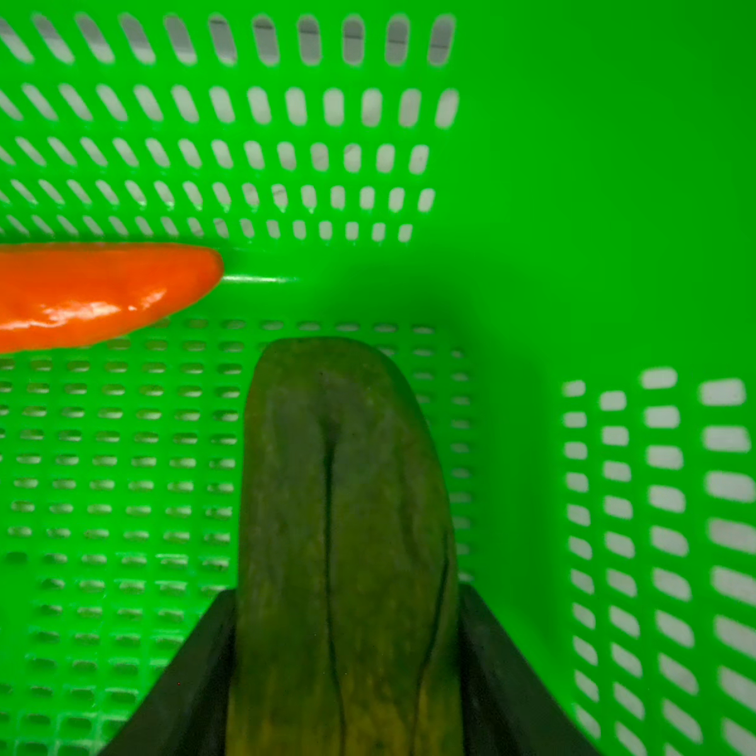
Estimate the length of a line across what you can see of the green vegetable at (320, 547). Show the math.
Physical size ≈ 4.0 cm
Endpoints: (239, 547), (454, 547)
Apparent size = 454 − 239 = 215 px
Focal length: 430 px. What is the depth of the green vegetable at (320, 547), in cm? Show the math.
Distance from the camera = focal length × physical size / apparent size = 430 × 4.0 / 215 = 8.0 cm
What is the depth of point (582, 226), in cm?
8.7
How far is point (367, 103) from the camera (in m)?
0.084
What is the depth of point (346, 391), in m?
0.088
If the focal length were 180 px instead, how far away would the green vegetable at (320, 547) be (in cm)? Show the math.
Distance from the camera = focal length × physical size / apparent size = 180 × 4.0 / 215 = 3.3 cm
